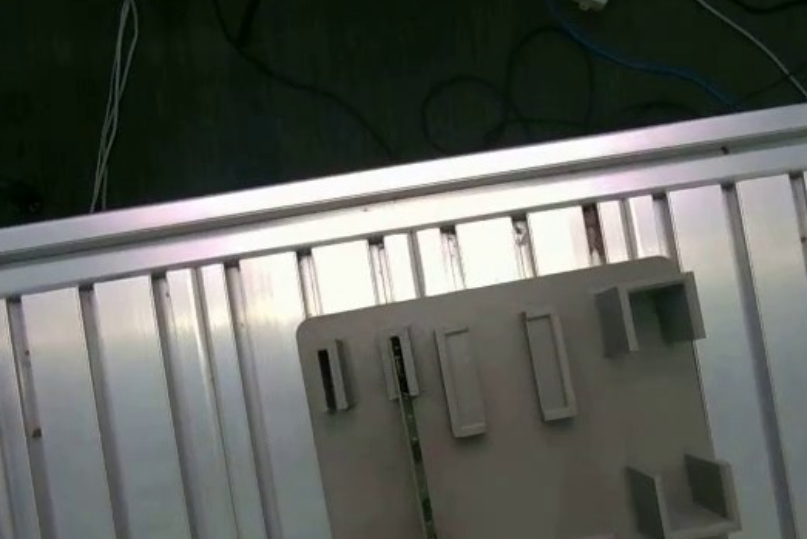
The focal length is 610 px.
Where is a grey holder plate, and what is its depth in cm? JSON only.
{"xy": [554, 385], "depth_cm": 31.8}
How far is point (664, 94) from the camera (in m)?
1.193
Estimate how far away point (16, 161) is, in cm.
117.1
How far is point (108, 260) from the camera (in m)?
0.330
